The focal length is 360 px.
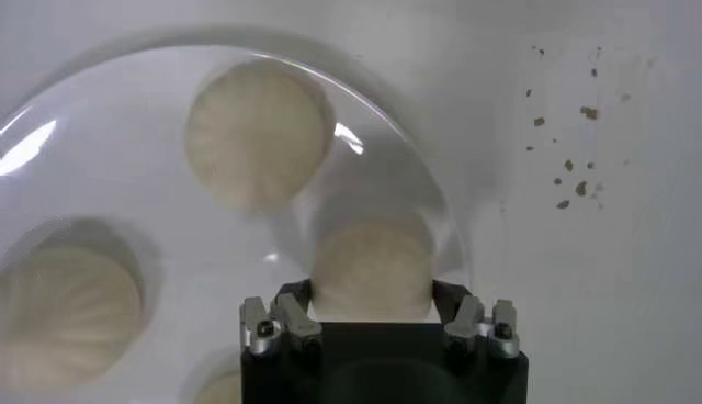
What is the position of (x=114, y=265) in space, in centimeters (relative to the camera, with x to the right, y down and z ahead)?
(-14.3, 3.7, 21.2)

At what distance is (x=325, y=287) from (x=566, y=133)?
0.208m

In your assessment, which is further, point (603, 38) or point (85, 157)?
point (603, 38)

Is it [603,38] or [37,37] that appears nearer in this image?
[37,37]

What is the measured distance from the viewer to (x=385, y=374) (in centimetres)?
13.1

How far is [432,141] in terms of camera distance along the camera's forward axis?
254 mm

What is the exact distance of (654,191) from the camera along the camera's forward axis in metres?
0.275

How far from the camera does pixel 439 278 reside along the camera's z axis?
0.252m

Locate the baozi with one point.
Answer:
[373, 269]

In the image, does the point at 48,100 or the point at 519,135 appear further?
the point at 519,135

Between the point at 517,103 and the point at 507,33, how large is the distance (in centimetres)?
5.0

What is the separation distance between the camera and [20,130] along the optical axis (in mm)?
200

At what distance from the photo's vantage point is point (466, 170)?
10.18 inches

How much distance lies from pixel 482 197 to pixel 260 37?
0.189 m

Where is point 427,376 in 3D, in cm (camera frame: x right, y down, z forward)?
(2.6, 6.3, 13.1)

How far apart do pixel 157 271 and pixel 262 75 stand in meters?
0.144

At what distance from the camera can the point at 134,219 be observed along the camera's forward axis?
22.8cm

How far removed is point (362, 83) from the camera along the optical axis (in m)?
0.246
